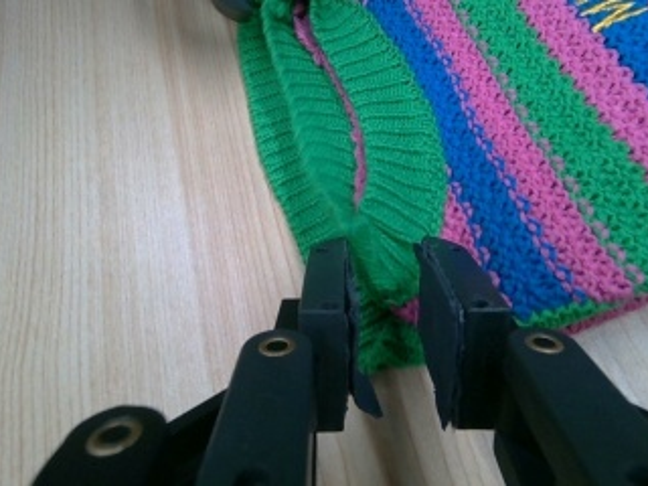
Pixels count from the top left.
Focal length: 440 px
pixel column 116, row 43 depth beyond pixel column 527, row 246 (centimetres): 8
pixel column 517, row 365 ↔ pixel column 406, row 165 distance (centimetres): 7
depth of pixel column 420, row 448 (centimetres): 11
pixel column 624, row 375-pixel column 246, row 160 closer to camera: pixel column 624, row 375
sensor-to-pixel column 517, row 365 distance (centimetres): 6
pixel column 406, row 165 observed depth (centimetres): 12
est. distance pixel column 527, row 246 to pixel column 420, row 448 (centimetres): 6
